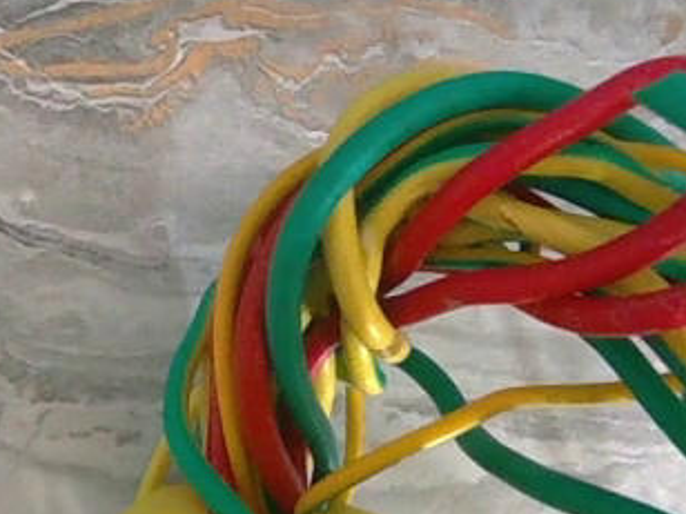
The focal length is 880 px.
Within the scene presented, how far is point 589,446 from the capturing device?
0.424 ft

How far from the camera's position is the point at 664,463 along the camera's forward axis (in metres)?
0.133

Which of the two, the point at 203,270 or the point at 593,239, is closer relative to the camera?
the point at 593,239

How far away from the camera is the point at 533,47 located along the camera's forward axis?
130 millimetres

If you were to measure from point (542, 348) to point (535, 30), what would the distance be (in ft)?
0.151

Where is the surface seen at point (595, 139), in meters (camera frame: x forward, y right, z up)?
(0.084, 0.023, 0.011)

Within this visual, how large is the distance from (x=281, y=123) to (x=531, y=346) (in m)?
0.047

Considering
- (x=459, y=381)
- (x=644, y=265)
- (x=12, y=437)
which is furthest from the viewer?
(x=459, y=381)

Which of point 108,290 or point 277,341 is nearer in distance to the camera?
point 277,341

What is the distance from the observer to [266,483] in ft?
0.273

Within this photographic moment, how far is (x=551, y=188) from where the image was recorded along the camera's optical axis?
83 millimetres

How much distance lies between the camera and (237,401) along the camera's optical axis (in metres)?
0.082

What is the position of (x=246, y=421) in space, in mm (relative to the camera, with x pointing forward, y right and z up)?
(82, -9, -15)

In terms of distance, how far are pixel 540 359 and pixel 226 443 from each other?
5.9 centimetres

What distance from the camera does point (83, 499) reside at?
105 millimetres

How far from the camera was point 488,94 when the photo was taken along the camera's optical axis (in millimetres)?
80

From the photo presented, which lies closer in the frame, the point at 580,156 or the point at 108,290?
the point at 580,156

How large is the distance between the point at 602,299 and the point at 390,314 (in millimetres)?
19

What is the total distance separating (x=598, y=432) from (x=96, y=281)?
7.4 cm

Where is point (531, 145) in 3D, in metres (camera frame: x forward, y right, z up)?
(0.078, 0.016, 0.010)

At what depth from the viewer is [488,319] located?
12.5cm

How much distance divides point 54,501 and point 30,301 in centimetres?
2.4

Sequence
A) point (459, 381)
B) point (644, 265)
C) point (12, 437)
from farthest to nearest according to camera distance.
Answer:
1. point (459, 381)
2. point (12, 437)
3. point (644, 265)
